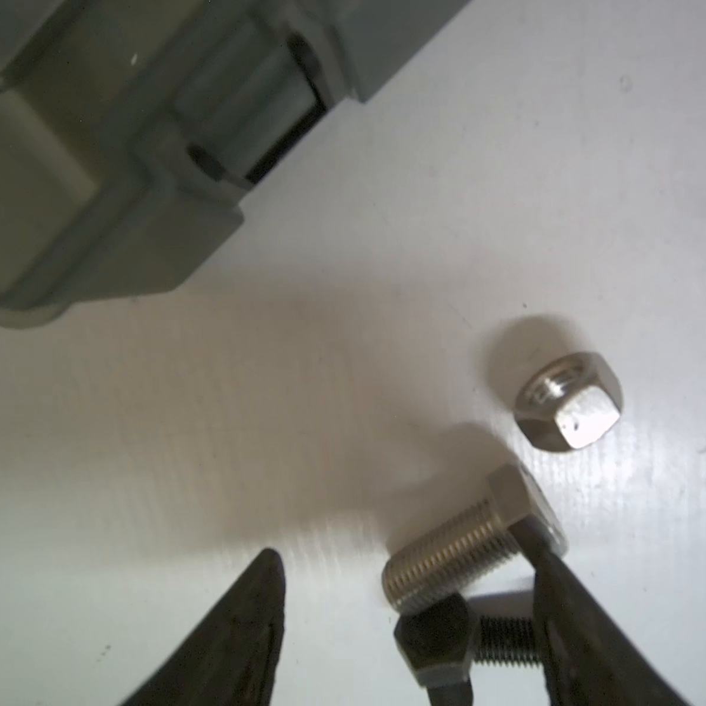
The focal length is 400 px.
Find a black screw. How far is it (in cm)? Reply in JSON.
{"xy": [446, 642], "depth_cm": 10.7}
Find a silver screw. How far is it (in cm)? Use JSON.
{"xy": [446, 551], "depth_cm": 11.1}
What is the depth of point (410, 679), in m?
0.13
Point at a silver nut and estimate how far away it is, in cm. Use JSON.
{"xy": [570, 398], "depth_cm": 8.7}
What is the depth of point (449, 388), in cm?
11.0
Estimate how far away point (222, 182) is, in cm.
7.1
